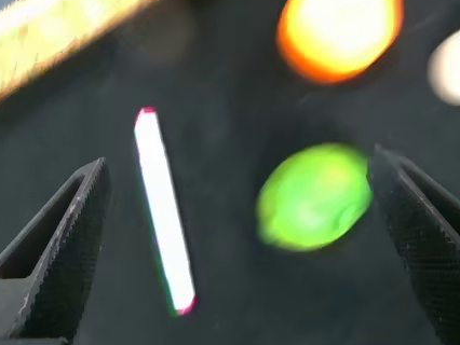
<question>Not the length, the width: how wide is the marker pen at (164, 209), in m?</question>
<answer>around 0.022 m</answer>
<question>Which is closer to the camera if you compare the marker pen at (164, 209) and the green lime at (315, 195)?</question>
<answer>the green lime</answer>
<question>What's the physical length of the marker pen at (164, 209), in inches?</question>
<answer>around 6.5 in</answer>
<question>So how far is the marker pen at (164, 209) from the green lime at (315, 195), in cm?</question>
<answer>around 11.5 cm</answer>
